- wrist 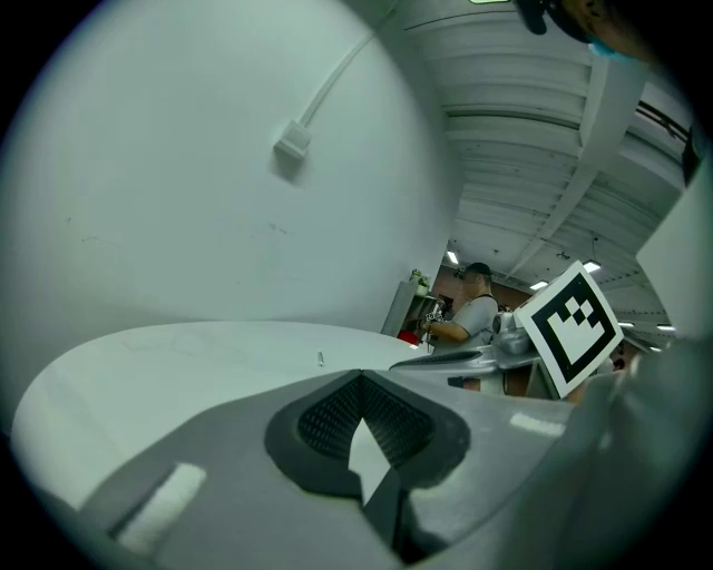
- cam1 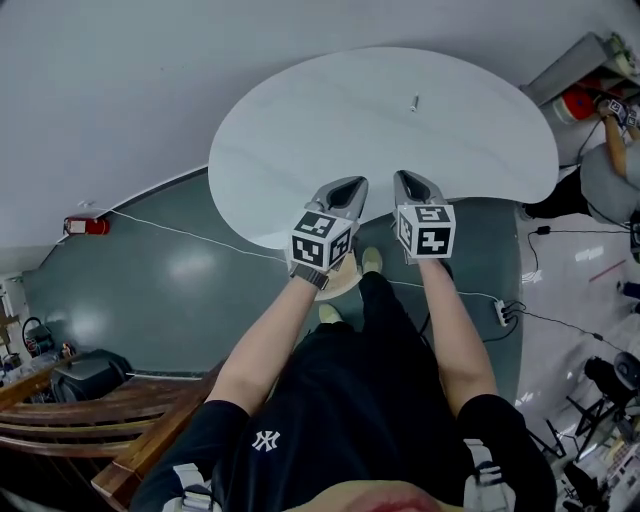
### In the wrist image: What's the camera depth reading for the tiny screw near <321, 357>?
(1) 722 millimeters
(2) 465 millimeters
2

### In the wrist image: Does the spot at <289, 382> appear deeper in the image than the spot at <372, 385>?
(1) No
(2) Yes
2

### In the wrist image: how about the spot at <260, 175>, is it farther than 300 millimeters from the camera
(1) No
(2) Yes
2

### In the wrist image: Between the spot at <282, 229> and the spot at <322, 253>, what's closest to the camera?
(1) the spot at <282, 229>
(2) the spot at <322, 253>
1

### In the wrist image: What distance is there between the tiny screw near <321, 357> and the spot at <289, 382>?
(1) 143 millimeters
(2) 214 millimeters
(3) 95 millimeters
1

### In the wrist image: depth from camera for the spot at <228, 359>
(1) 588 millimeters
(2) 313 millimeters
2

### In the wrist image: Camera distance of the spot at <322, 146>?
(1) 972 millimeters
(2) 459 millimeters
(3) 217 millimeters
2

